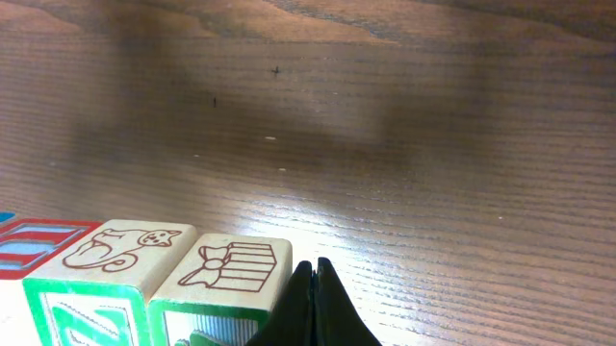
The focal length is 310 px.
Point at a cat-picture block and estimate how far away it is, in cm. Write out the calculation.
Pixel: (90, 288)
Endpoints: (23, 283), (162, 283)
Apparent span = 162 - 23 = 139 px
Physical span ≈ 3.3 cm
Distance = focal length * physical span / apparent span = 310 * 3.3 / 139 = 7.4 cm
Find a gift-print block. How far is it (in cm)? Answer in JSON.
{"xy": [35, 238], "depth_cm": 9.7}
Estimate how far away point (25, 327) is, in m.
0.081
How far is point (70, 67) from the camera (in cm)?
19.1
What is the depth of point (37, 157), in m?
0.198
